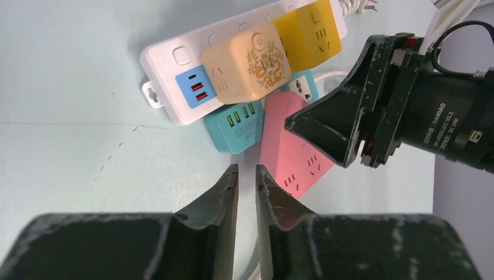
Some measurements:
Q: How wide should I open the fingers to get around the plug @ (246,64)? Measure in inches. Number only.
A: 2.9
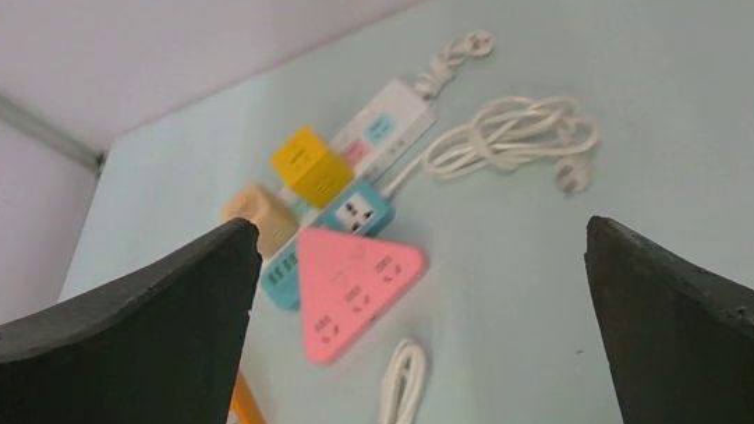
Q: How wide should I open the fingers to get around the block @ (312,170)? Measure in inches. Number only.
A: 3.1
